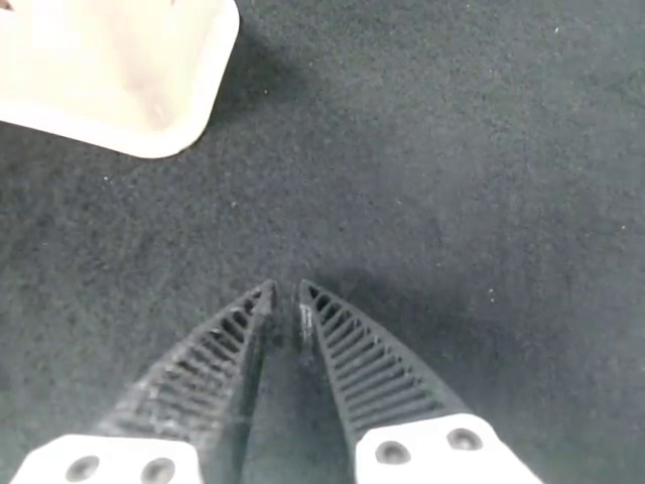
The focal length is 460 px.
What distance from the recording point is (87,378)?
126mm

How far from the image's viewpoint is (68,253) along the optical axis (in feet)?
0.437

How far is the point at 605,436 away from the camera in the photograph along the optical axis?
135 millimetres

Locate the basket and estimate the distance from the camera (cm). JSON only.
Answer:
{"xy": [122, 71], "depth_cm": 10.7}

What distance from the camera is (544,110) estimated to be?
6.24 inches

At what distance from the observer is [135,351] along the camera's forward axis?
129 millimetres

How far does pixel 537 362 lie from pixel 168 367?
0.107 m

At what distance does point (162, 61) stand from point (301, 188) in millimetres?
53

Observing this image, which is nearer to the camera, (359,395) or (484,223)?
(359,395)

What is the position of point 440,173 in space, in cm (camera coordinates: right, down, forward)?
(4.1, -2.0, 15.0)

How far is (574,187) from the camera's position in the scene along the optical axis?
15.3 centimetres

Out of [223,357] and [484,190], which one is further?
[484,190]

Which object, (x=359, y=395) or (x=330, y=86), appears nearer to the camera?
(x=359, y=395)

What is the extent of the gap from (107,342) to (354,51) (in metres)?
0.120

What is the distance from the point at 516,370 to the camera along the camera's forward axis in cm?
13.7

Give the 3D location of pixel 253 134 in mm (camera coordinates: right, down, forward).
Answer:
(-20, -32, 146)

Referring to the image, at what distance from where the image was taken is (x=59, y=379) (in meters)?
0.125

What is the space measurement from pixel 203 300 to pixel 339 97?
79 millimetres
